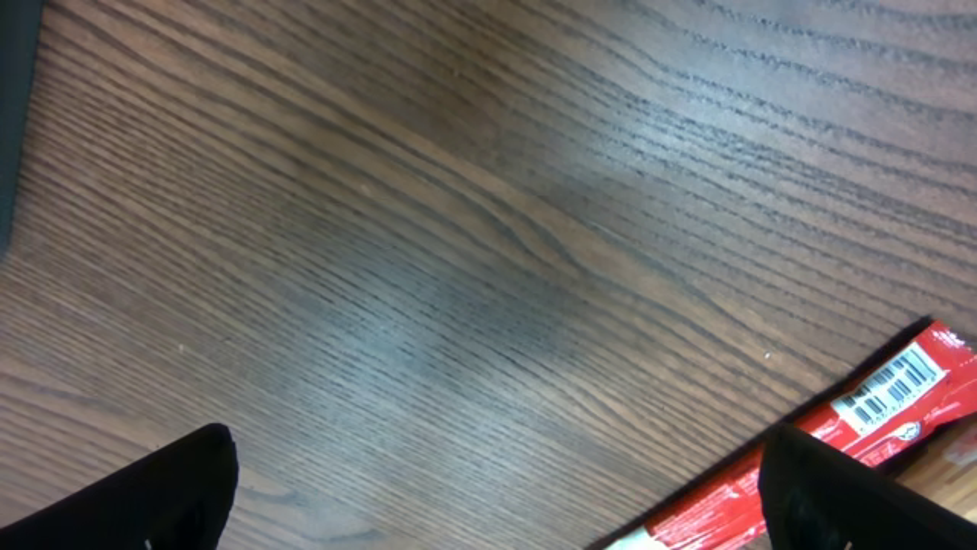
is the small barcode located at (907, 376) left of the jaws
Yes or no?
No
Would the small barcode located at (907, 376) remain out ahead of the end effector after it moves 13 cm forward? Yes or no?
No
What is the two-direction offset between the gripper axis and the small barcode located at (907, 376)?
14.0 cm to the right, 3.0 cm down
